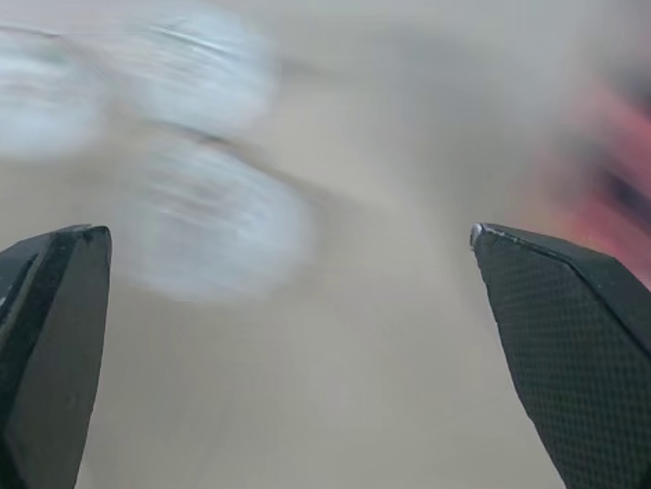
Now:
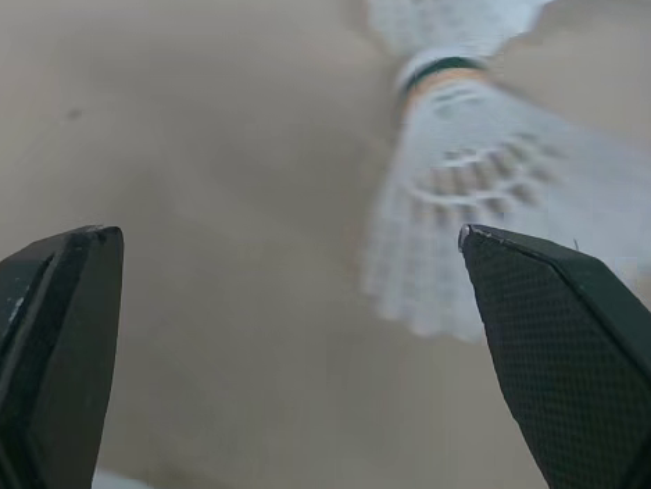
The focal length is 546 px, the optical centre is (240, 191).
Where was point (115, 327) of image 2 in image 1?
on the gripper
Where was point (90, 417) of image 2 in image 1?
on the gripper
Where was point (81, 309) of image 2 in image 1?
on the gripper
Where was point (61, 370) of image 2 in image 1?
on the gripper
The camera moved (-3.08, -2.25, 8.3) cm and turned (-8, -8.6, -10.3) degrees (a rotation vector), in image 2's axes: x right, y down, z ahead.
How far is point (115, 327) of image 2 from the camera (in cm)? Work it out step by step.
Same point in image 1: it moves with the camera, so can't triangulate
Depth by eye ≈ 9.3 cm
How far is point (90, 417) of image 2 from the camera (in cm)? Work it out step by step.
Same point in image 1: it moves with the camera, so can't triangulate
Depth by eye ≈ 7.4 cm
